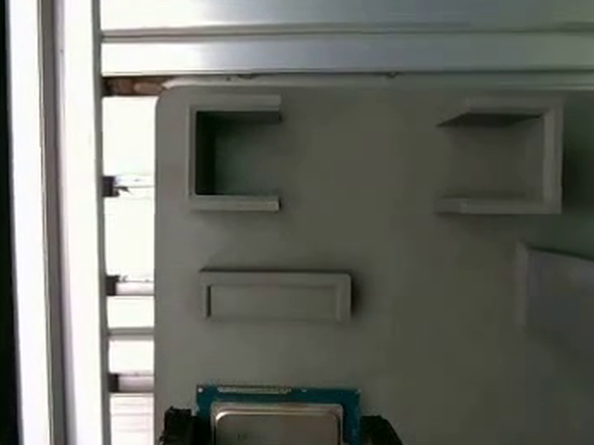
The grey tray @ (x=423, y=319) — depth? 26.9 centimeters
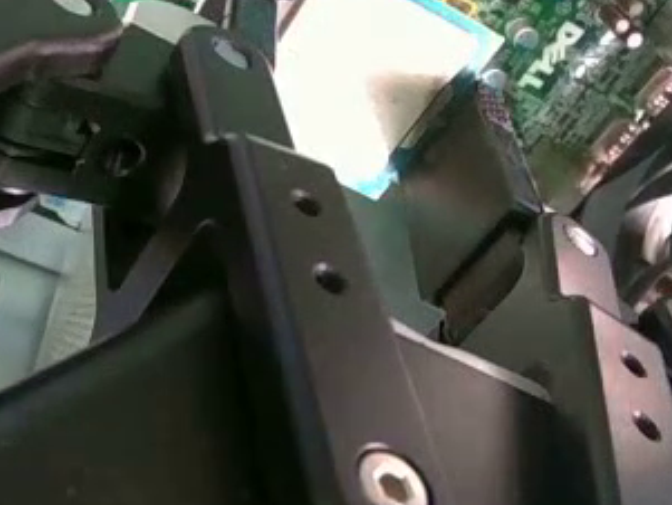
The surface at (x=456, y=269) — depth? 13.8 centimeters
